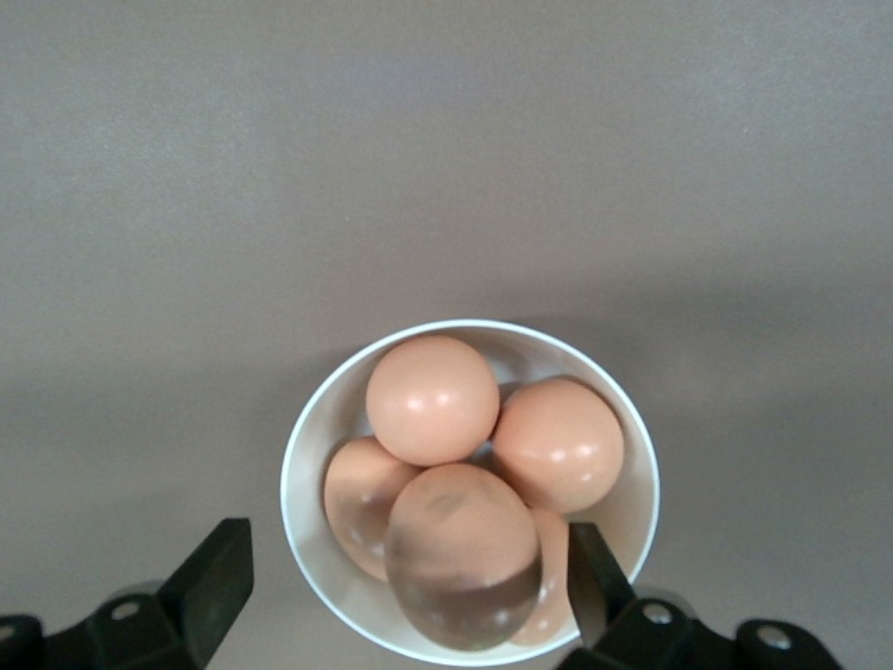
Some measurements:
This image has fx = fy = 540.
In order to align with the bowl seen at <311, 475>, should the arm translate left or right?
Left.
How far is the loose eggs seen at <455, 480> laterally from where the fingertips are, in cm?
Right by 1.2 cm.
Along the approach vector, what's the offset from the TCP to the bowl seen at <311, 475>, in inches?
0.9 in.
